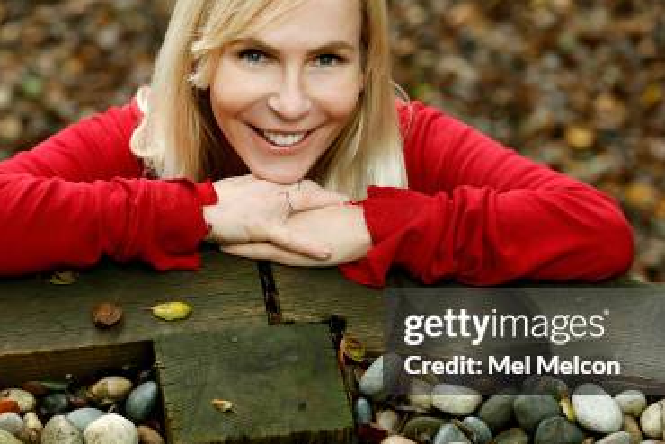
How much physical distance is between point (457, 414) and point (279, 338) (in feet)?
1.28

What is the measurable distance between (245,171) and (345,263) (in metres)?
0.45

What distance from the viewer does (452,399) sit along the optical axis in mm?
2353

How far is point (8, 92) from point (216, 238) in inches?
105

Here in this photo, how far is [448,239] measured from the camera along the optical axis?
2571mm

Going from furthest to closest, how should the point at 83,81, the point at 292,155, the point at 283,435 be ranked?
the point at 83,81 → the point at 292,155 → the point at 283,435

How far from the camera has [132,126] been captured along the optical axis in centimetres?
292

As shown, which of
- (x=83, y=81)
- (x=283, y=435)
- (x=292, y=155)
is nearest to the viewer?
(x=283, y=435)

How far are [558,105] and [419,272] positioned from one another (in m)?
2.65

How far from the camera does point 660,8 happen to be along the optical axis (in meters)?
5.38

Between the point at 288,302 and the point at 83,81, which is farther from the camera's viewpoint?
the point at 83,81

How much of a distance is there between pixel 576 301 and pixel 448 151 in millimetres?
543

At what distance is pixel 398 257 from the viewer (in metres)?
2.59

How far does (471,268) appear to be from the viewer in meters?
2.61

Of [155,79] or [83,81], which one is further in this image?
[83,81]

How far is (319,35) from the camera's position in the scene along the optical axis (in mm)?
2455

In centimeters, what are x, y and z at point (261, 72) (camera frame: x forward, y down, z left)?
(251, -32, 15)

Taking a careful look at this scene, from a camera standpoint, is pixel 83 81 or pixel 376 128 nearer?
pixel 376 128

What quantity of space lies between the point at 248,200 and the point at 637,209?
8.25 ft

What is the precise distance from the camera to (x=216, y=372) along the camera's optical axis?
7.56 feet

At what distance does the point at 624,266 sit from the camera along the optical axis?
8.83 feet

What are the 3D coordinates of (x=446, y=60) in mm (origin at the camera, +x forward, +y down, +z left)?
(5239, -723, -509)

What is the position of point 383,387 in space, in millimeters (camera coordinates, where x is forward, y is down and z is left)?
(2363, 334, -103)
